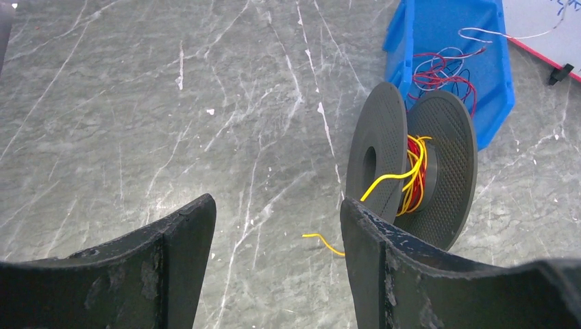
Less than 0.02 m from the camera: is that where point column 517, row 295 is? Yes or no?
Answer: no
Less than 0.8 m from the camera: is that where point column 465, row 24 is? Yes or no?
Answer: yes
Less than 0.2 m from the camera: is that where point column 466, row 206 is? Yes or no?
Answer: no
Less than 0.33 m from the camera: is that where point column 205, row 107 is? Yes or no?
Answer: no
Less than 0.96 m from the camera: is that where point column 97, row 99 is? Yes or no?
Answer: yes
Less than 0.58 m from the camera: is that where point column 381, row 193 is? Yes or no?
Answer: yes
